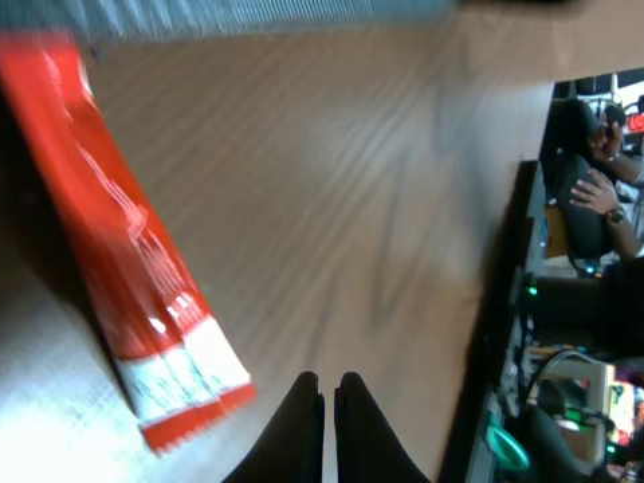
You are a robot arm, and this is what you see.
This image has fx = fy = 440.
Can you tell how far the spot at (466, 439) is from the camera, in centimeters? Leave out the unit. -> 34.9
How much distance separates the camera from the spot at (364, 443), in centimeters? Leave out the unit. -> 6.3
How far is it from the spot at (552, 89) over to the spot at (454, 455), in centimeters? Leave out the unit. -> 65.8
Estimate depth: the spot at (108, 321). (in centimeters) Leave out the unit. -> 11.2
I want to know how far the spot at (505, 258) is from the spot at (466, 439). (in centimeters) Leave out the unit. -> 18.7
Compare the depth of the spot at (443, 138) and the spot at (505, 258). Which is farther? -> spot at (505, 258)
